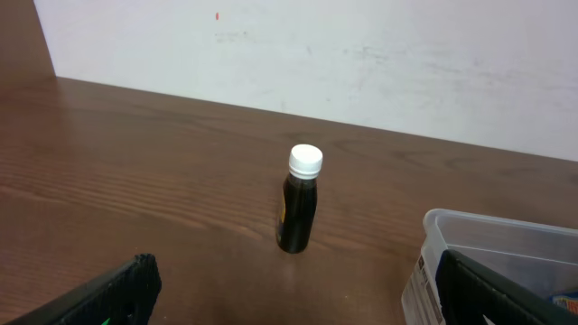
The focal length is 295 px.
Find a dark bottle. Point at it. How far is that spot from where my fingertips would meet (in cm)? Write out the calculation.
Where the fingertips would meet: pixel (288, 267), depth ≈ 9.5 cm
Dark bottle: pixel (298, 212), depth ≈ 28.0 cm
Forward = object depth − fingertip depth = 28.0 − 9.5 = 18.5 cm
Right of the fingertips ≈ 0.7 cm
Down from the fingertips ≈ 1.3 cm
Distance = √(forward² + right² + down²) = √(18.5² + 0.7² + 1.3²) = 18.6 cm
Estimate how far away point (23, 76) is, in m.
0.56
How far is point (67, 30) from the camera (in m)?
0.58
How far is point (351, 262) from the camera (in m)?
0.31
